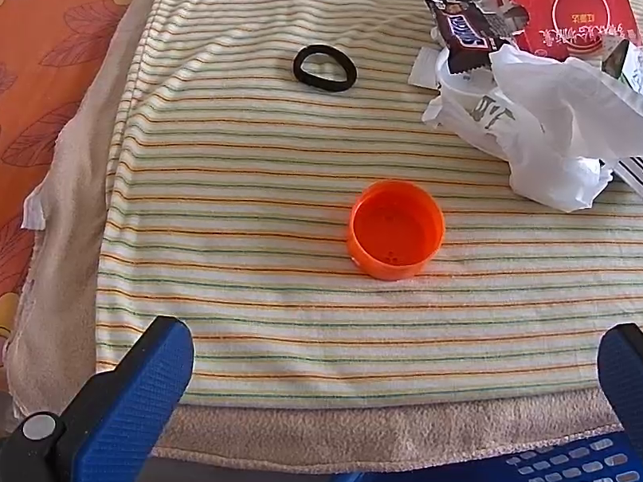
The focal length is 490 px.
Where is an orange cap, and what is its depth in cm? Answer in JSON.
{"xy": [395, 229], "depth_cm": 25.1}
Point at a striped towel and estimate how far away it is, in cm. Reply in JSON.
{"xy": [307, 127], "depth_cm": 28.2}
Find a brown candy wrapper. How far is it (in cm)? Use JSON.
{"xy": [467, 24], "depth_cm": 31.4}
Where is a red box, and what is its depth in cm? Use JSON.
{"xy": [578, 11], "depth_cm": 35.3}
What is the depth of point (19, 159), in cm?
25.2
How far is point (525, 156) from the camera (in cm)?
24.1
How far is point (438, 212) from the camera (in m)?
0.24
